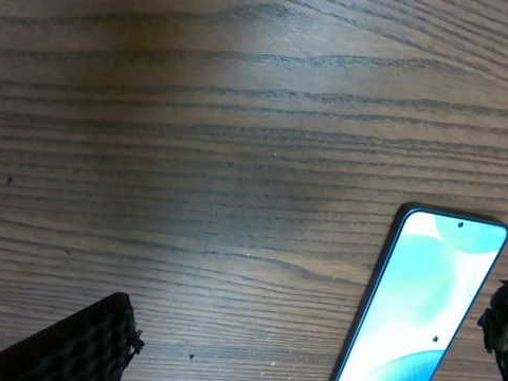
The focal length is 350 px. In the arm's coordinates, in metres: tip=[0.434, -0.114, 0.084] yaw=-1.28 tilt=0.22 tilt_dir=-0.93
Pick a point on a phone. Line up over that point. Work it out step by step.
Phone: pixel (446, 242)
Spot straight below the gripper: (263, 192)
Error right in the image ≈ 0.107 m
Error up in the image ≈ -0.036 m
Image right, in the arm's axes = (cos(yaw), sin(yaw)) = (cos(-1.28), sin(-1.28)) = (0.287, -0.958)
Image up, in the arm's axes = (-sin(yaw), cos(yaw)) = (0.958, 0.287)
Move = error right · image right + error up · image up = 0.107 · (0.287, -0.958) + (-0.036) · (0.958, 0.287) = (-0.004, -0.113) m
Goal = tip + move = (0.434, -0.114) + (-0.004, -0.113) = (0.430, -0.227) m
Distance to move = √((-0.004)² + (-0.113)²) = 0.113 m
Already lined up (within 0.02 m)? 0.113 ≥ 0.02, so no
